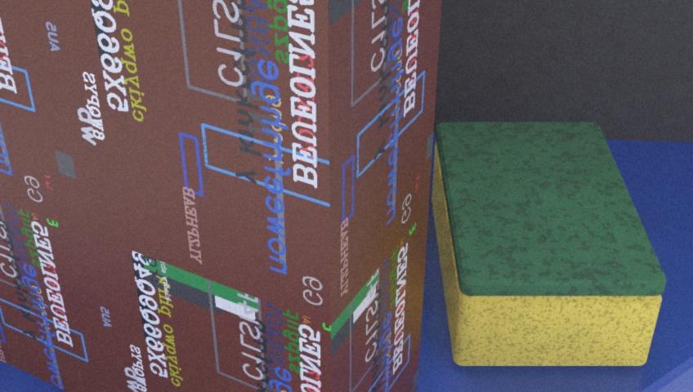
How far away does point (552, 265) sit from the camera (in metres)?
0.283

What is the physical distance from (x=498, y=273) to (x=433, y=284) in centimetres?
5.3

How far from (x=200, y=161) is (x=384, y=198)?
43mm

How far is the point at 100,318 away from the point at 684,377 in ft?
0.590

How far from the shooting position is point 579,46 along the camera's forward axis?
38.6 cm

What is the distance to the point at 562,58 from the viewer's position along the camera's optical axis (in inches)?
15.33

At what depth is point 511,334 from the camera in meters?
0.288

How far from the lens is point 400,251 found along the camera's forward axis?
240mm

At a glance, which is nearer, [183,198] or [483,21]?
[183,198]

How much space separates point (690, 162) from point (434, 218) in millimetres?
118

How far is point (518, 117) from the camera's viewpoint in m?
0.406

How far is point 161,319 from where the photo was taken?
0.244m

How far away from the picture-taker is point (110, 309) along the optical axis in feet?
0.830

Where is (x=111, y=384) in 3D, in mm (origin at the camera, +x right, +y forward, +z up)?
(-67, 272, -54)

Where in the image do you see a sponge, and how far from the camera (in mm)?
[541,247], 289 mm

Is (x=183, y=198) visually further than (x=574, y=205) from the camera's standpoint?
No

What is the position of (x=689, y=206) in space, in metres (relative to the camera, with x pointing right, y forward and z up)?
(0.133, 0.369, -0.004)

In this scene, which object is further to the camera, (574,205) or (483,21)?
(483,21)
